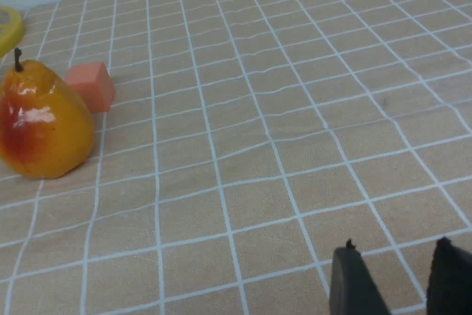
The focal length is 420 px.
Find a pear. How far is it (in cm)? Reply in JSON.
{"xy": [41, 123], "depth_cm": 33.3}
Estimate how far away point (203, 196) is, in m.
0.326
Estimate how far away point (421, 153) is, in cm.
31.9
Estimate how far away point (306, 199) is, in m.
0.307
